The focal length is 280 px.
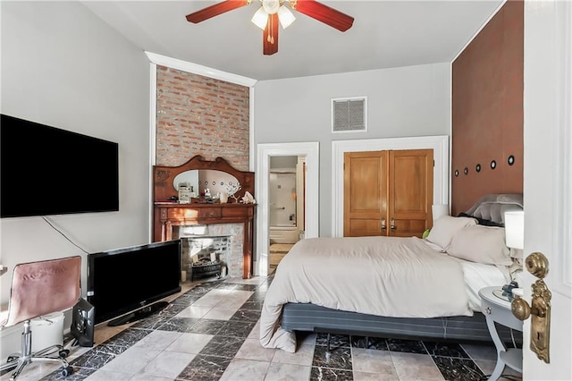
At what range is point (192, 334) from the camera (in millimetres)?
2619

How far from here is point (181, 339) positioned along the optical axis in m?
2.54

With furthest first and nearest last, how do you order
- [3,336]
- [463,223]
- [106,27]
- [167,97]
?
[167,97], [106,27], [463,223], [3,336]

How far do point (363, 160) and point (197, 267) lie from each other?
3026mm

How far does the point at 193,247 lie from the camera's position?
427 cm

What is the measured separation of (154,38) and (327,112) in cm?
258

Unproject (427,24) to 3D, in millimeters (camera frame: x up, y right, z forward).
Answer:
(1871, 1599, 3111)

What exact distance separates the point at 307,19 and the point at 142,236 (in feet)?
11.1

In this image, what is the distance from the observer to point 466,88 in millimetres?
3549

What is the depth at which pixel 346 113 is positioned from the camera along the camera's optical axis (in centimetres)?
435

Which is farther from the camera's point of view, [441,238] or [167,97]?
[167,97]

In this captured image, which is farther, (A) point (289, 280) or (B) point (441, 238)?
(B) point (441, 238)

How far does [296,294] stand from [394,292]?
2.49ft

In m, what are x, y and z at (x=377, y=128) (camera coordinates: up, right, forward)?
(0.96, 1.41, 4.25)

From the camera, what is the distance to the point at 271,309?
2279 mm

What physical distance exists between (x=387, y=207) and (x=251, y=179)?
86.0 inches

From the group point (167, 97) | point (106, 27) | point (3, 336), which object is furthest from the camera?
point (167, 97)

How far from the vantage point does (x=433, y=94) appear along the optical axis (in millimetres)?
4074

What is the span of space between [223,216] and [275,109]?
194cm

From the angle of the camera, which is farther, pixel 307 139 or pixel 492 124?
pixel 307 139

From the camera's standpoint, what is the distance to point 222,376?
2027mm

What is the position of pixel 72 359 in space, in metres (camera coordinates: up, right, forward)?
(-1.36, -1.71, 2.21)

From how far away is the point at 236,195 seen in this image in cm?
450
